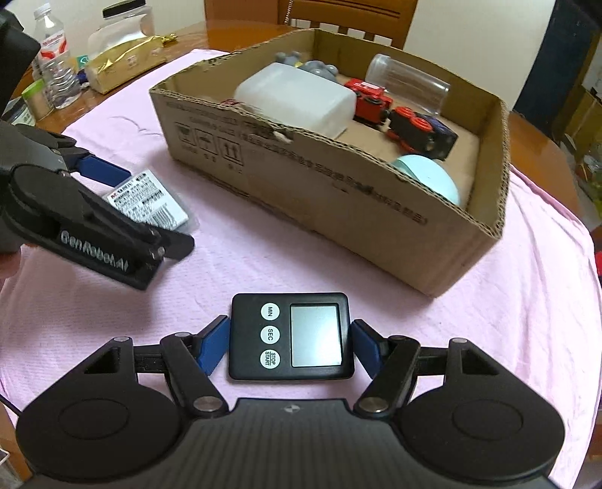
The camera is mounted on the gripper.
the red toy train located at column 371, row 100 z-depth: 8.5 in
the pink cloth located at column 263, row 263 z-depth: 7.2 in
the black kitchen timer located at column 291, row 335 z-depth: 5.6 in
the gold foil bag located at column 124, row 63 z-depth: 12.3 in
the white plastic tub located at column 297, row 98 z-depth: 7.4 in
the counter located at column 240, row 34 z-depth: 17.7 in
